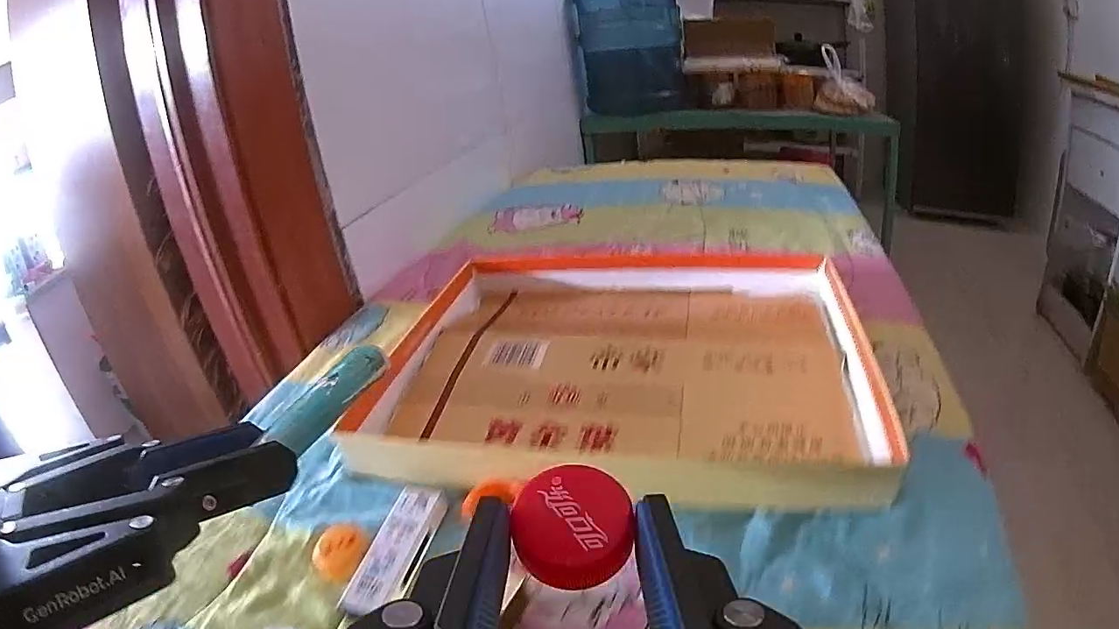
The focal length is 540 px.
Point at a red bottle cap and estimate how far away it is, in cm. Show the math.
Location: (573, 517)
Edge pixels: (572, 464), (572, 590)
Span in pixels = 590 − 464 = 126 px
Actual span ≈ 3.0 cm
Distance = focal length × actual span / span in pixels = 540 × 3.0 / 126 = 12.9 cm
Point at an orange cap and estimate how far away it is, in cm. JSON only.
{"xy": [340, 548], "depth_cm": 23.6}
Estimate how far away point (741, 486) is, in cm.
23.4
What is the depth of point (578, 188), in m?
0.73
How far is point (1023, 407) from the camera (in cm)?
93.3
